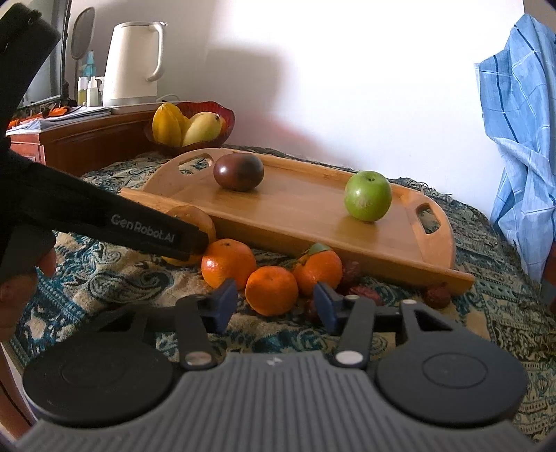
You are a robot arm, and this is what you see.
Query: Compute the depth difference, the small tangerine at pixel (272, 290) minus point (114, 319). Report lengths in cm. Return JSON.
Result: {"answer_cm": 9.9}
Query: Can you tell how much farther the camera is from point (422, 179) than from point (484, 302) in cm? Return JSON.
Result: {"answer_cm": 44.6}
Query: How far are the small tangerine at pixel (272, 290) and point (484, 302) from each other in cm? Return JSON.
Result: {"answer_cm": 22.1}
Query: Which is closest to the camera between point (227, 13) and point (241, 340)? Return JSON.
Result: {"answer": "point (241, 340)"}
Query: Camera distance of point (368, 39) in cm? Return JSON.
Result: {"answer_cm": 54.0}
